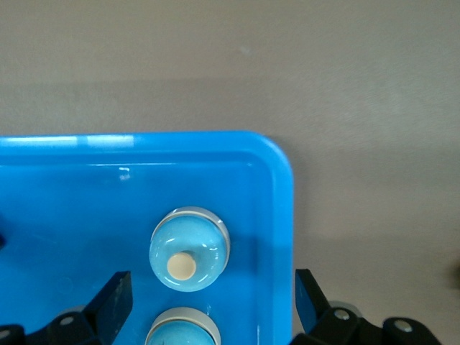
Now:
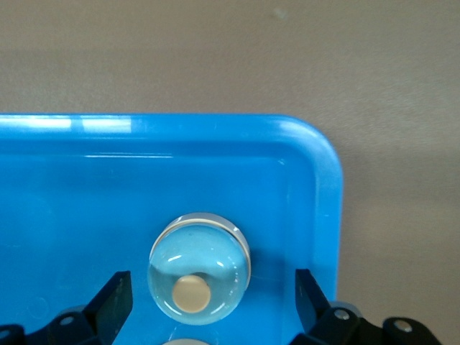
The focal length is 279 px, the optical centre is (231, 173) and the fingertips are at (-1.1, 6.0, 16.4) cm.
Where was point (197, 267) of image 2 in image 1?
[185, 247]
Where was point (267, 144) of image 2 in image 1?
[237, 153]
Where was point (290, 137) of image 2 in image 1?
[253, 148]
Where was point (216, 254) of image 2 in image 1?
[200, 237]
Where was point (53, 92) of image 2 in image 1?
[71, 115]
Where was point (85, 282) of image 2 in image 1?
[101, 264]
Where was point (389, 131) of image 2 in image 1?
[334, 138]
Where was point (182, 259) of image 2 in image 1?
[174, 241]
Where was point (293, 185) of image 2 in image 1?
[259, 183]
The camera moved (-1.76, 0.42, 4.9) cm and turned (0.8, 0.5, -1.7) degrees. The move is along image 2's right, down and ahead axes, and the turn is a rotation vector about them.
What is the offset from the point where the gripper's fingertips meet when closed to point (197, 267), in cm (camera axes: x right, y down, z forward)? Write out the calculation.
Match in image 1: (185, 247)
Lens distortion: small
With the camera's turn undone = (185, 247) rotated by (-0.8, -0.5, 1.7) degrees = (180, 250)
Disparity in x = 180 - 197 = -17 px
Pixels from centre = 180 - 231 = -51 px
Depth = (focal length * move right - pixels from centre * move ahead) / disparity = (279 * (-1.76) - (-51) * 4.9) / (-17) = (-491.04 - (-249.9)) / (-17) = -241.14 / (-17) = 14.2 cm
Right of the camera = (x - centre x) * depth / focal length = (197 - 231) * 14.2 / 279 = -1.7 cm
Down from the camera = (y - centre y) * depth / focal length = (267 - 173) * 14.2 / 279 = 4.8 cm
From the fingertips = (right, down, depth) - fingertips = (-1.7, 4.8, 14.2) - (-1.1, 6.0, 16.4) = (-0.6, -1.2, -2.2) cm
Between the fingers? maybe
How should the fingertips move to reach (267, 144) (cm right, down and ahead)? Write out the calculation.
Match in image 1: (237, 153)
Lens distortion: small
With the camera's turn undone = (237, 153) rotated by (-0.8, -0.5, 1.7) degrees = (235, 157)
Disparity in x = 235 - 267 = -32 px
Pixels from centre = 235 - 231 = 4 px
Depth = (focal length * move right - pixels from centre * move ahead) / disparity = (279 * (-1.76) - 4 * 4.9) / (-32) = (-491.04 - 19.6) / (-32) = -510.64 / (-32) = 16.0 cm
Right of the camera = (x - centre x) * depth / focal length = (267 - 231) * 16.0 / 279 = 2.1 cm
Down from the camera = (y - centre y) * depth / focal length = (144 - 173) * 16.0 / 279 = -1.7 cm
From the fingertips = (right, down, depth) - fingertips = (2.1, -1.7, 16.0) - (-1.1, 6.0, 16.4) = (3.2, -7.7, -0.4) cm
Between the fingers? no
